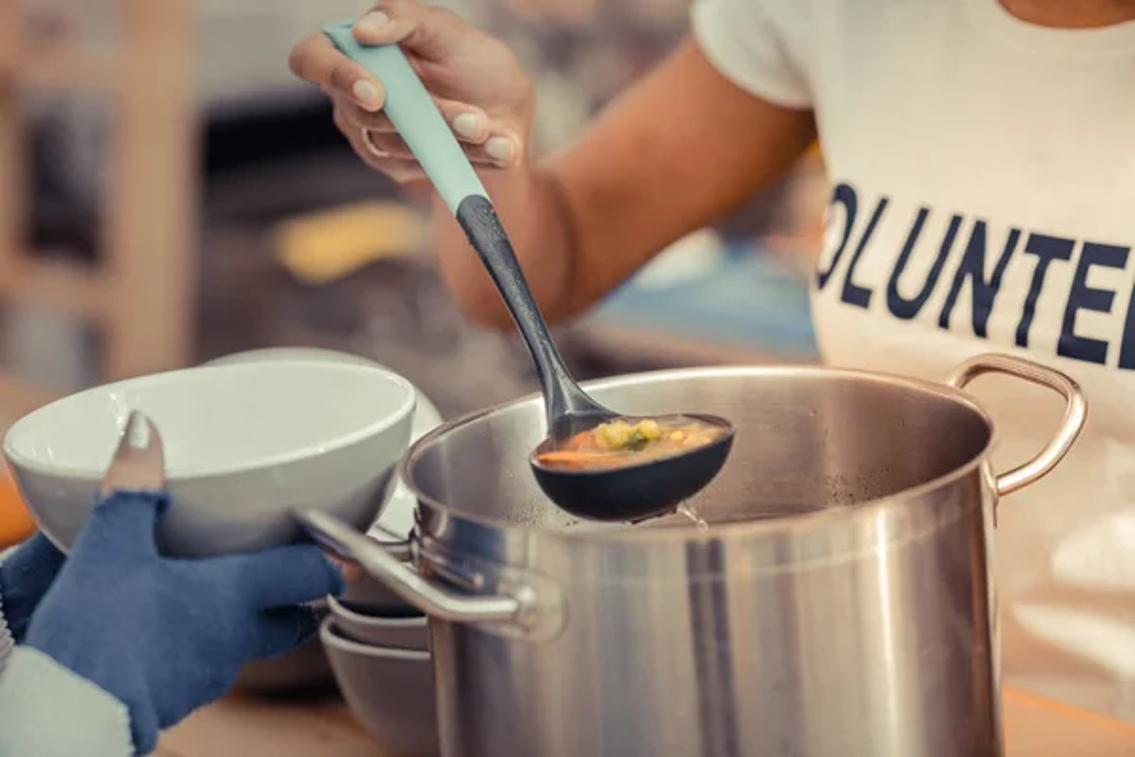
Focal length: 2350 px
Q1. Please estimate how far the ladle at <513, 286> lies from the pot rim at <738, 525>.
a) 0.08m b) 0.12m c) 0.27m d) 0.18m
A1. c) 0.27m

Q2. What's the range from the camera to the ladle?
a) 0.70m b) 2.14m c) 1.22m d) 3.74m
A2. c) 1.22m

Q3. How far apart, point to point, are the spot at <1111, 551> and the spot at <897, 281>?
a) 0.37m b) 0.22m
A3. b) 0.22m

